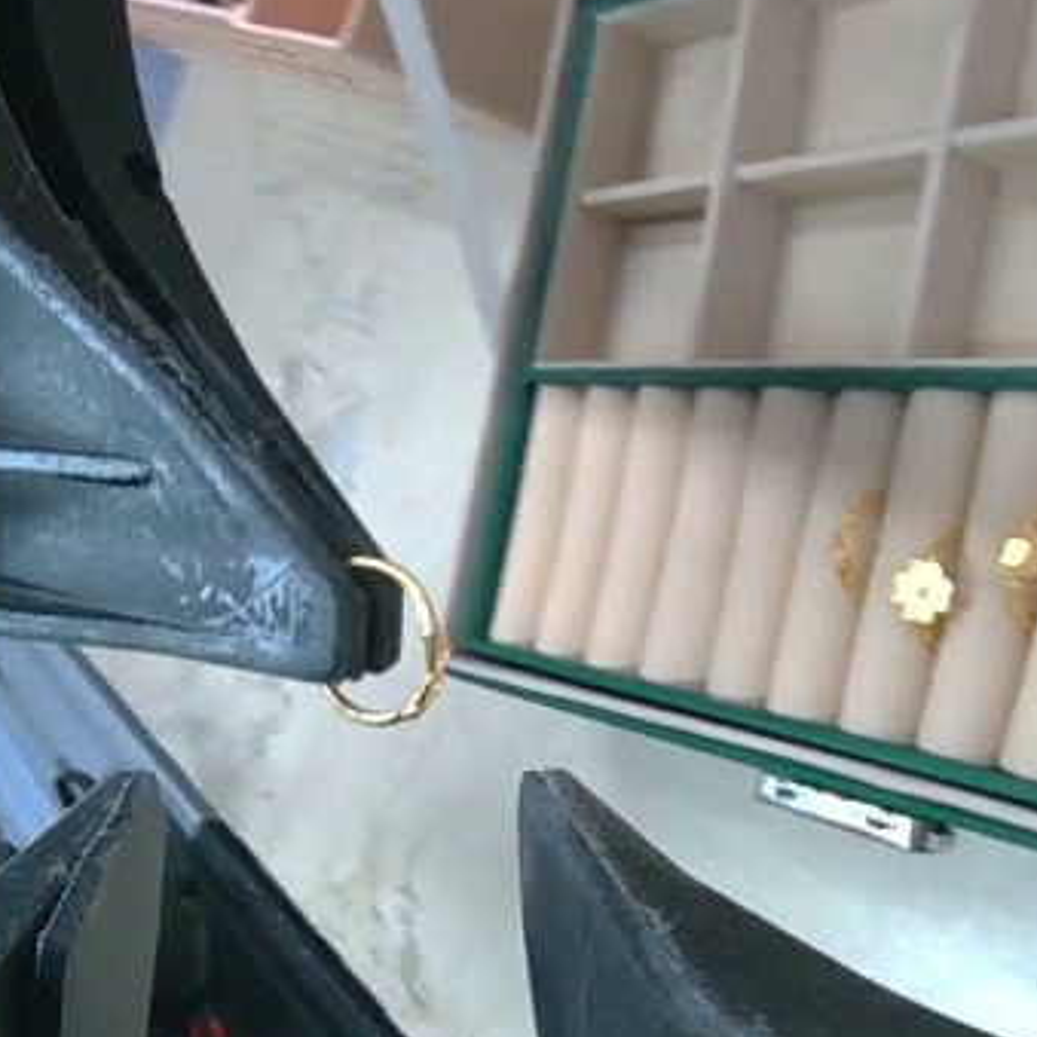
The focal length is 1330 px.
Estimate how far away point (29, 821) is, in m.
0.658
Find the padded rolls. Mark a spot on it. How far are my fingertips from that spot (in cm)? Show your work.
Where the fingertips would meet: at (337, 794), depth ≈ 15.0 cm
Padded rolls: at (744, 561), depth ≈ 26.0 cm
Ahead = object depth − fingertip depth = 26.0 − 15.0 = 11.0 cm
Right of the fingertips ≈ 7.8 cm
Down from the fingertips ≈ -3.4 cm
Total distance = √(ahead² + right² + down²) = √(11.0² + 7.8² + (-3.4)²) = 13.9 cm
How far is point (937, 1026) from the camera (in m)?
0.078
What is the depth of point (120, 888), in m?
0.119
